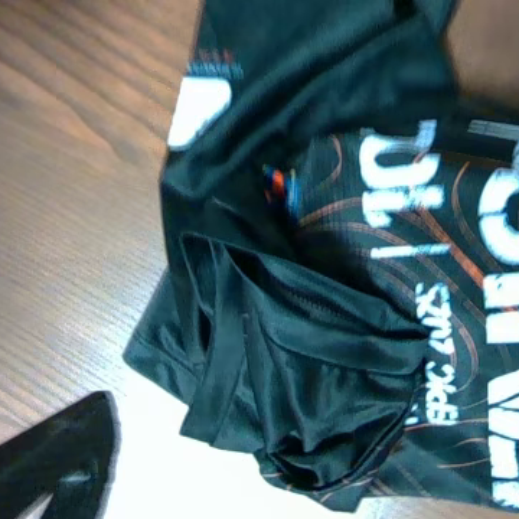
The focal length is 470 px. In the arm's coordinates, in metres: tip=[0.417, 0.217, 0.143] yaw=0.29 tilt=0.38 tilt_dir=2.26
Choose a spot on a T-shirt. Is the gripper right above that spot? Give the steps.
T-shirt: pixel (395, 294)
Spot straight below the gripper: (366, 325)
Error right in the picture ~ 0.011 m
Error up in the picture ~ 0.013 m
Picture right, in the arm's axes = (cos(yaw), sin(yaw)) = (cos(0.29), sin(0.29)) = (0.958, 0.286)
Picture up, in the arm's axes = (-sin(yaw), cos(yaw)) = (-0.286, 0.958)
Move = error right * picture right + error up * picture up = 0.011 * (0.958, 0.286) + 0.013 * (-0.286, 0.958) = (0.007, 0.016) m
Goal = tip + move = (0.417, 0.217) + (0.007, 0.016) = (0.424, 0.233) m
Length of the move = sqrt(0.007**2 + 0.016**2) = 0.017 m
Lined up (within 0.02 m)? 0.017 < 0.02, so yes
